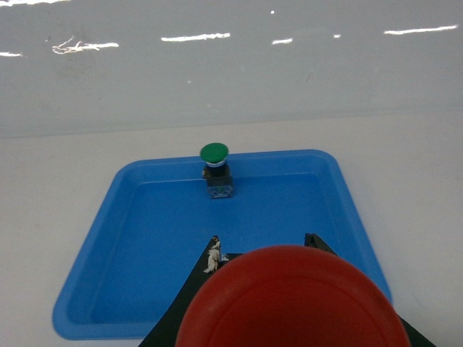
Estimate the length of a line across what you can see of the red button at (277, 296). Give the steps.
True span ≈ 4.4 cm
Edges: (194, 296), (385, 296)
Apparent span = 385 - 194 = 191 px
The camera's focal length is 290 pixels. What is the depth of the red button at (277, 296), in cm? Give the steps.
Depth = focal length × true span / apparent span = 290 × 4.4 / 191 = 6.7 cm
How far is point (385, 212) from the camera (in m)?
0.377
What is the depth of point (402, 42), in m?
0.518
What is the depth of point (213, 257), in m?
0.089
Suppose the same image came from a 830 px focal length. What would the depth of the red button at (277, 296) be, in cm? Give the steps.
Depth = focal length × true span / apparent span = 830 × 4.4 / 191 = 19.1 cm
